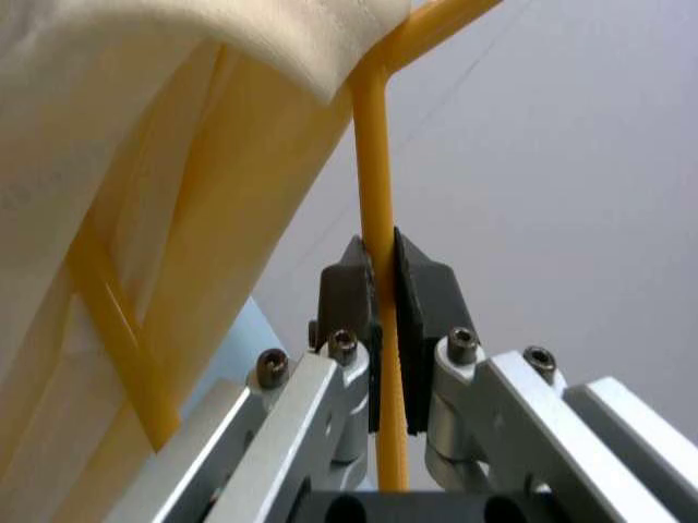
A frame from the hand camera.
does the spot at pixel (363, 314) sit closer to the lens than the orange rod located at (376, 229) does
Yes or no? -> yes
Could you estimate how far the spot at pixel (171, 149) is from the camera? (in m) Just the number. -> 0.124
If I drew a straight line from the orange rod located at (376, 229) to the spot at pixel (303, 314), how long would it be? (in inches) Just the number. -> 18.4
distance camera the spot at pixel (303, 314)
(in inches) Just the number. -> 22.7
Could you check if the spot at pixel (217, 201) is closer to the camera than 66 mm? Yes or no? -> no
